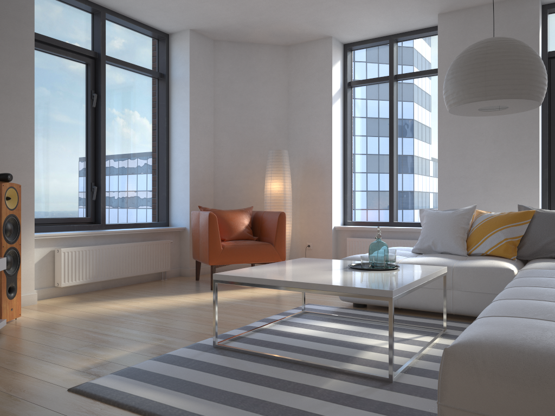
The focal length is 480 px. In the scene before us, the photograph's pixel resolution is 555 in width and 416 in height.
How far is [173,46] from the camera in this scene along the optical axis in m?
5.95

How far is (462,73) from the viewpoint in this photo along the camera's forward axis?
9.48 ft

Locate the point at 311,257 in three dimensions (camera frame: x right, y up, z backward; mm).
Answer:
(445, -642, -6221)

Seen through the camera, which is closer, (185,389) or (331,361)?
(185,389)

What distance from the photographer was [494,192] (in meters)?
5.06

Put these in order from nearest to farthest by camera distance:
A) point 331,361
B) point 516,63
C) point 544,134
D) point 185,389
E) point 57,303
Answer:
point 185,389 < point 331,361 < point 516,63 < point 57,303 < point 544,134

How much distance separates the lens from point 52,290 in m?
4.45

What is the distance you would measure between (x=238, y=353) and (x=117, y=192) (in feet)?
11.0

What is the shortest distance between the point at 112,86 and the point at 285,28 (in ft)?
7.07

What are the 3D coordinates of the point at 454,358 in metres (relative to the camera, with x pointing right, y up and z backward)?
(0.54, -0.46, -1.45)

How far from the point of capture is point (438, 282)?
11.7ft

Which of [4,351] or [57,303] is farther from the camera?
[57,303]

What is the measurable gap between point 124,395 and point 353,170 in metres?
4.81

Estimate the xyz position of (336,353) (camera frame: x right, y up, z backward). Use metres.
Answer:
(0.33, -0.82, -2.71)

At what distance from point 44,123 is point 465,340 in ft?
14.8

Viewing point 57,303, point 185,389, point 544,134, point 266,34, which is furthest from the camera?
point 266,34

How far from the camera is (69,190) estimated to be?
16.3ft

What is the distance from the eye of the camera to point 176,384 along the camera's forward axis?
87.7 inches

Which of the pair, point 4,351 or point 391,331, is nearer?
point 391,331

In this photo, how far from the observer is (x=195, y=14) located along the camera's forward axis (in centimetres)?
538

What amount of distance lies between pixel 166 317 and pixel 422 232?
2.34m

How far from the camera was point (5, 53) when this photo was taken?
3947 mm

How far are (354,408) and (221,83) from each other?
5.00 m
